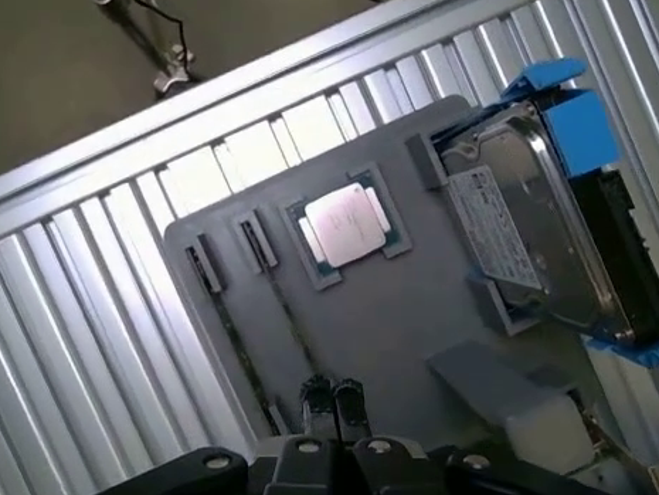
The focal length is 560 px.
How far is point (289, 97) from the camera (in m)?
0.352
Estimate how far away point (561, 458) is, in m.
0.211
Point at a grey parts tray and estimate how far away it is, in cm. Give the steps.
Location: (374, 314)
Opposite edges: (308, 160), (439, 443)
Span in pixels = sqrt((439 - 308)**2 + (443 - 160)**2) = 312 px
True span ~ 19.4 cm
Depth = focal length * true span / span in pixels = 560 * 19.4 / 312 = 34.8 cm
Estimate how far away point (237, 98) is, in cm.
35.3
